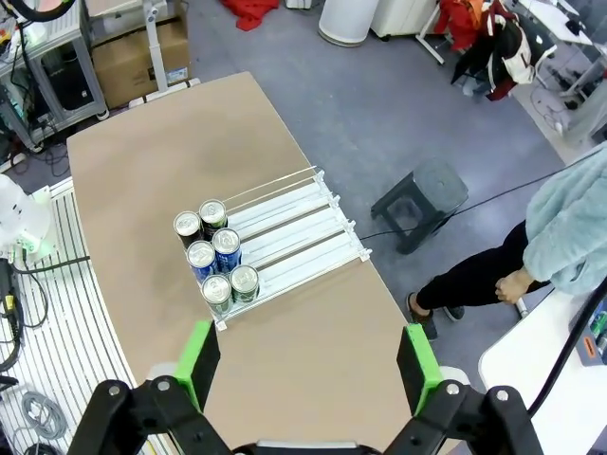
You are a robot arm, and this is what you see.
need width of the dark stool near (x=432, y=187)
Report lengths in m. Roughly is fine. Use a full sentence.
Width-wise, the dark stool near (x=432, y=187) comes in at 0.29 meters.
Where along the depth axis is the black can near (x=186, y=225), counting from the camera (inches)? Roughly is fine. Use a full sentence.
The estimated depth of the black can near (x=186, y=225) from the camera is 25 inches.
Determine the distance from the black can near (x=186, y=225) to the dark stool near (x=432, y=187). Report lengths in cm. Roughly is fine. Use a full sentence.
Taking depth into account, the black can near (x=186, y=225) and the dark stool near (x=432, y=187) are 123 centimeters apart.
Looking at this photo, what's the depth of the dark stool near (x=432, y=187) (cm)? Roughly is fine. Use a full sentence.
The camera sees the dark stool near (x=432, y=187) at a depth of 151 centimeters.
